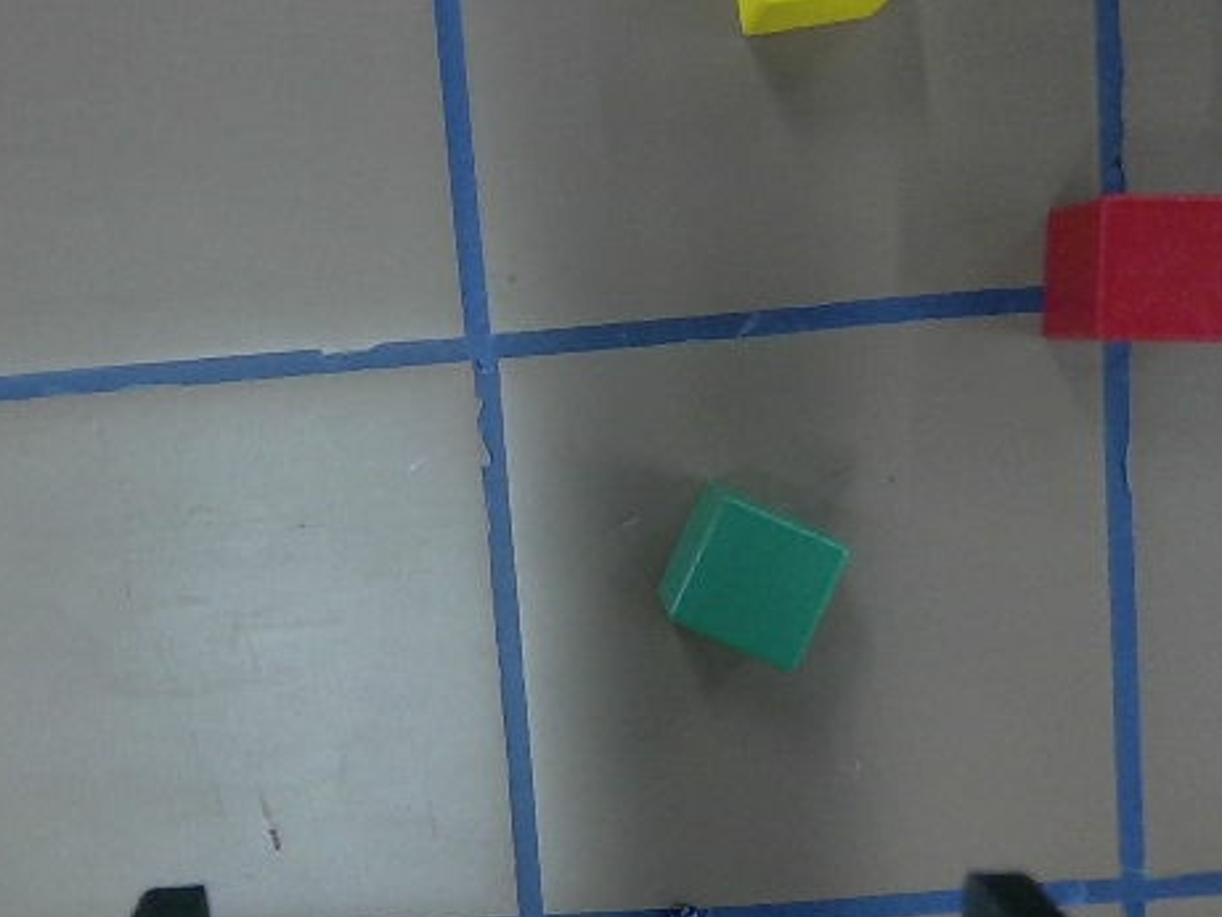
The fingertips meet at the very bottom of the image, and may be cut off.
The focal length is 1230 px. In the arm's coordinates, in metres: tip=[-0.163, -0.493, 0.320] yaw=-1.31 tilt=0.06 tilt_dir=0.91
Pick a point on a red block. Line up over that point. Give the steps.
Red block: at (1143, 269)
Where the gripper would land: (552, 559)
Offset right in the image ≈ 0.202 m
Offset up in the image ≈ 0.104 m
Image right, in the arm's axes = (cos(yaw), sin(yaw)) = (cos(-1.31), sin(-1.31)) = (0.258, -0.966)
Image up, in the arm's axes = (-sin(yaw), cos(yaw)) = (0.966, 0.258)
Move = offset right × image right + offset up × image up = 0.202 × (0.258, -0.966) + 0.104 × (0.966, 0.258) = (0.153, -0.168) m
New position = tip + move = (-0.163, -0.493) + (0.153, -0.168) = (-0.010, -0.661) m
Distance to move = √(0.153² + (-0.168)²) = 0.227 m
Lined up before the move (within 0.02 m)? 0.227 ≥ 0.02, so no
